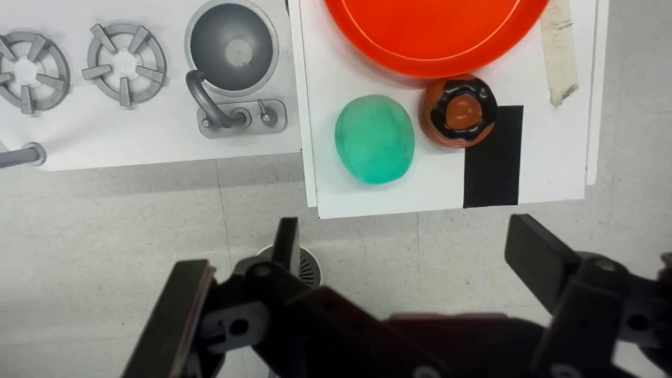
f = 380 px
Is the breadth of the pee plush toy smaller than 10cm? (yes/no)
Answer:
Yes
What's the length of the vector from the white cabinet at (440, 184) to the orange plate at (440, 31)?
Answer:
~12.7cm
